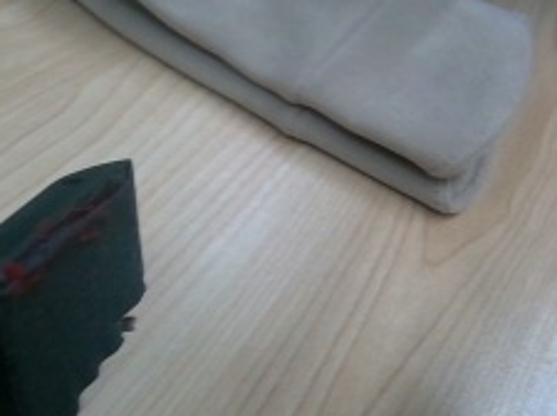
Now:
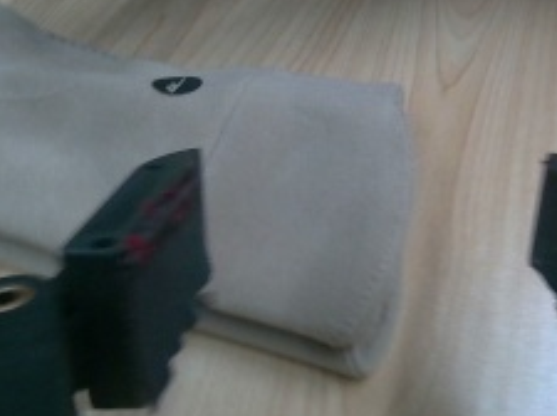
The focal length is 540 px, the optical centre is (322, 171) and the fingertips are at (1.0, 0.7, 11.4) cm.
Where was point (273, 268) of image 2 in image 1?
[399, 108]
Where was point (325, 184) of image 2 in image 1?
[452, 64]
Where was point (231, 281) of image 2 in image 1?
[363, 107]
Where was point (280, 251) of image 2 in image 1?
[403, 102]
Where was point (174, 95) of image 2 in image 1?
out of view
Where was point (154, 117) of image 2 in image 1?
out of view
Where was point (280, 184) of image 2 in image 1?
[417, 53]
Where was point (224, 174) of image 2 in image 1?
[373, 33]
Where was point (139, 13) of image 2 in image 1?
out of view
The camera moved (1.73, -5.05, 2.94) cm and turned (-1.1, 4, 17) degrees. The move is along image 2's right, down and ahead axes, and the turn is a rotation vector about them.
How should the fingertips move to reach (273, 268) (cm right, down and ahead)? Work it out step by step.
Match in image 1: (399, 108)
Lens distortion: small
With the camera's turn undone = (399, 108) rotated by (1.1, -4, -17) degrees = (338, 84)
Parallax in y = 84 - 268 = -184 px
Pixels from centre = 84 - 171 = -87 px
Depth = (focal length * move down - pixels from centre * move ahead) / parallax = (540 * (-5.05) - (-87) * 2.94) / (-184) = (-2727 - (-255.78)) / (-184) = -2471.22 / (-184) = 13.4 cm
Right of the camera = (x - centre x) * depth / focal length = (273 - 322) * 13.4 / 540 = -1.2 cm
Down from the camera = (y - centre y) * depth / focal length = (268 - 171) * 13.4 / 540 = 2.4 cm
Offset = (right, down, depth) - fingertips = (-1.2, 2.4, 13.4) - (1.0, 0.7, 11.4) = (-2.2, 1.7, 2.0) cm
Would the fingertips close on that exact spot? no
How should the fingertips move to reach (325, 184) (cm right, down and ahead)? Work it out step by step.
Match in image 1: (452, 64)
Lens distortion: small
With the camera's turn undone = (452, 64) rotated by (1.1, -4, -17) degrees = (376, 27)
Parallax in y = 27 - 184 = -157 px
Pixels from centre = 27 - 171 = -144 px
Depth = (focal length * move down - pixels from centre * move ahead) / parallax = (540 * (-5.05) - (-144) * 2.94) / (-157) = (-2727 - (-423.36)) / (-157) = -2303.64 / (-157) = 14.7 cm
Right of the camera = (x - centre x) * depth / focal length = (325 - 322) * 14.7 / 540 = 0.1 cm
Down from the camera = (y - centre y) * depth / focal length = (184 - 171) * 14.7 / 540 = 0.4 cm
Offset = (right, down, depth) - fingertips = (0.1, 0.4, 14.7) - (1.0, 0.7, 11.4) = (-0.9, -0.3, 3.3) cm
Would the fingertips close on that exact spot? no
